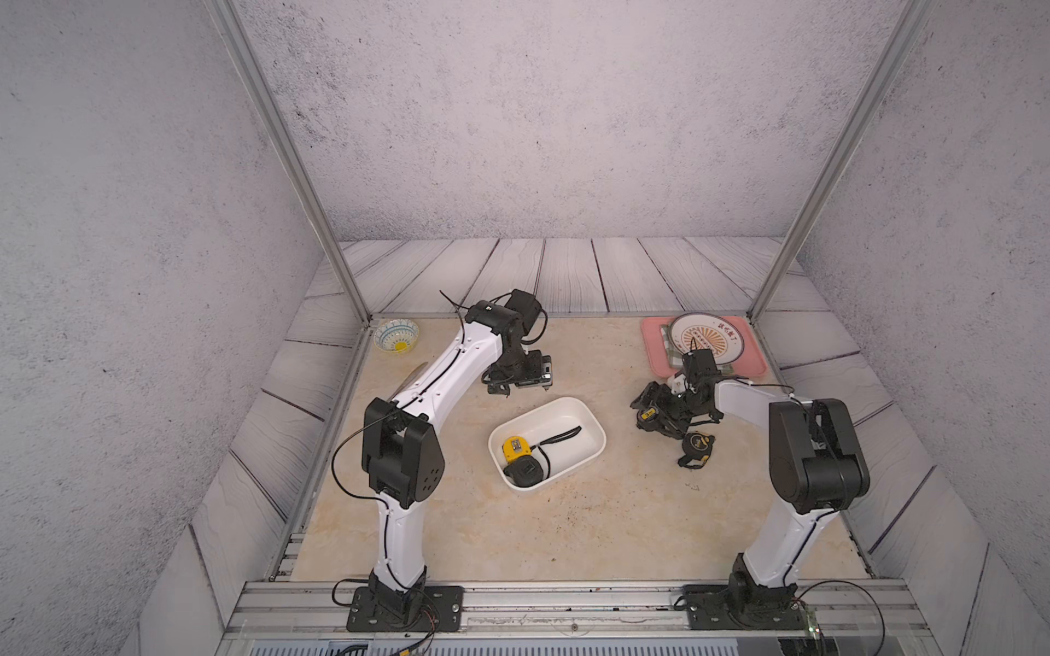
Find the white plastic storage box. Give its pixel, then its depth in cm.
(565, 433), 97.8 cm
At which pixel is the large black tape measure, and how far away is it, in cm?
(528, 472), 87.7 cm
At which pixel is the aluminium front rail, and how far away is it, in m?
(894, 618), 0.730 m
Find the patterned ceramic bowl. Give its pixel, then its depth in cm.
(391, 335), 116.3 cm
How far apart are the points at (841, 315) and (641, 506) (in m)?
0.626
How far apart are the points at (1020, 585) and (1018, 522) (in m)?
0.089
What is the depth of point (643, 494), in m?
0.891
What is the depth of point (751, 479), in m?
0.910
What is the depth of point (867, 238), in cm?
85.1
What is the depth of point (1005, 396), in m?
0.598
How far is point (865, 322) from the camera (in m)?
0.861
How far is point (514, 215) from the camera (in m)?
1.036
